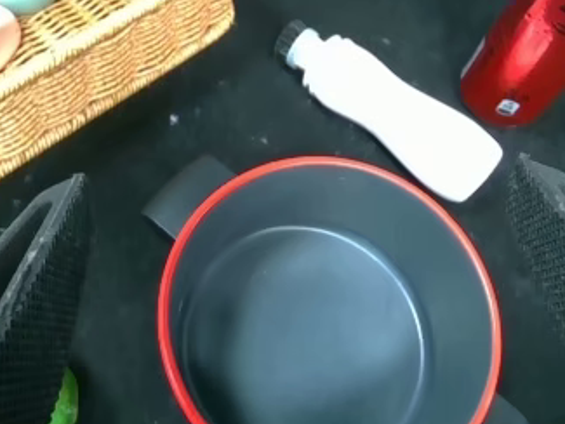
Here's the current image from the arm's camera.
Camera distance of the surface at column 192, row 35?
Looks like 0.350 m.
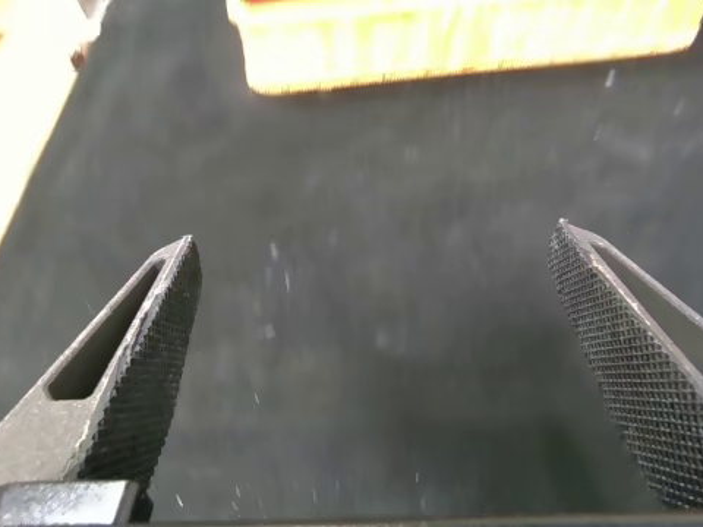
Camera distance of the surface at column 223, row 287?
Looks like 0.305 m.
